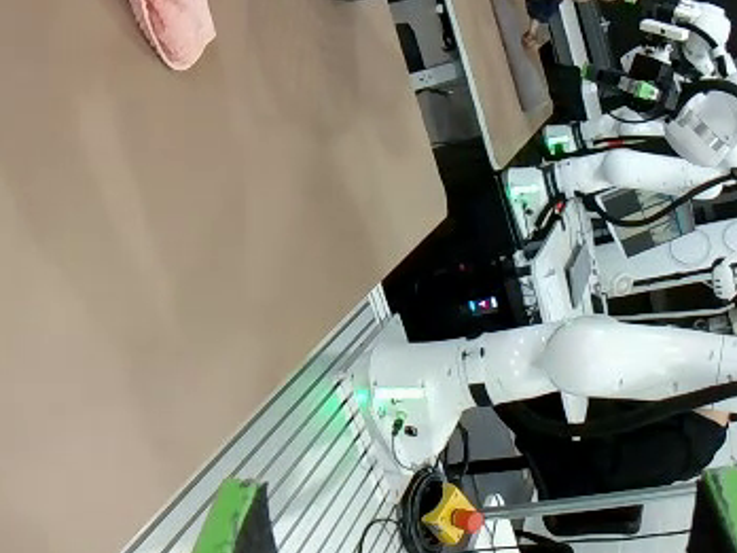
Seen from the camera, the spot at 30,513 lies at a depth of 44.3 cm.
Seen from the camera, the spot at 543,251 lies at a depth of 232.2 cm.
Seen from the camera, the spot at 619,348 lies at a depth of 103.0 cm.
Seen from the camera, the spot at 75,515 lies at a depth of 47.5 cm.
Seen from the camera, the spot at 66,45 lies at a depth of 54.5 cm.
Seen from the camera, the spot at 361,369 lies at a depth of 117.6 cm.
